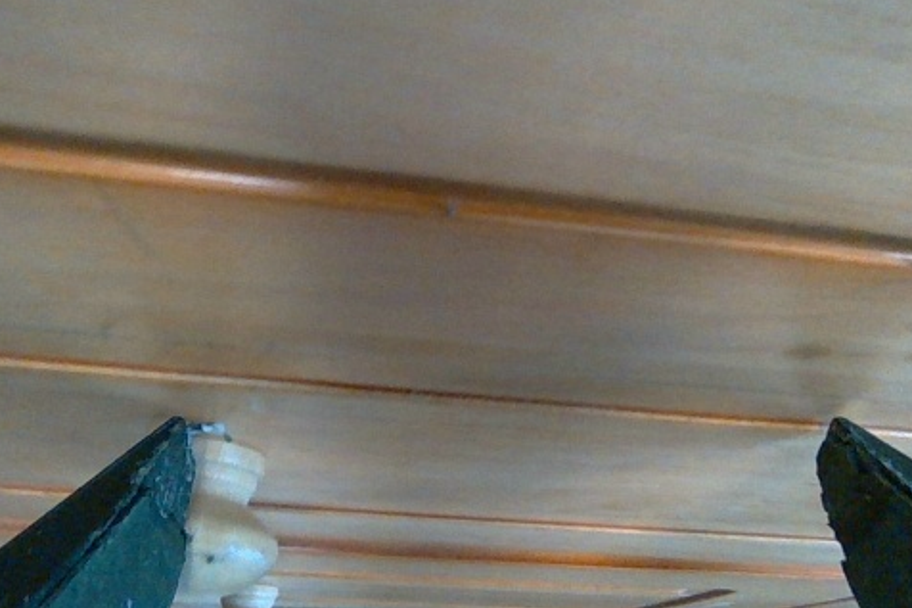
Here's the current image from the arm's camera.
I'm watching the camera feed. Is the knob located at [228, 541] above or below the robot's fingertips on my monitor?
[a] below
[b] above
[a] below
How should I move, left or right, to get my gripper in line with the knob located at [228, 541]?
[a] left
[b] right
[a] left
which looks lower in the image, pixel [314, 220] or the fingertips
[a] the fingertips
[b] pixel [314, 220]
[a] the fingertips
